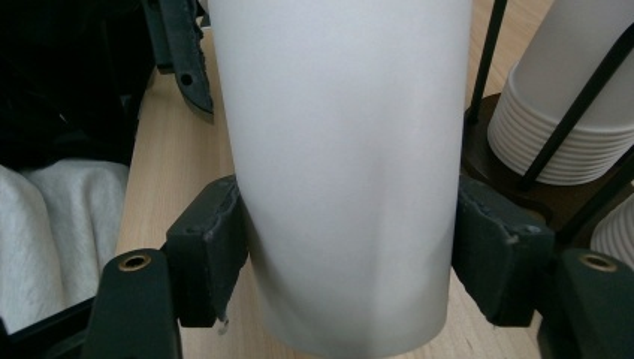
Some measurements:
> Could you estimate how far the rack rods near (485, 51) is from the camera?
19.9 cm
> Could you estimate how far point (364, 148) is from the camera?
6.6 cm
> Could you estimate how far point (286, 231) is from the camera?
7.6 cm
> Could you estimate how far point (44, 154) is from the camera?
27.9 cm
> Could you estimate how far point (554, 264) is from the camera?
6.7 cm
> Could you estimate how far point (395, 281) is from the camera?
7.7 cm
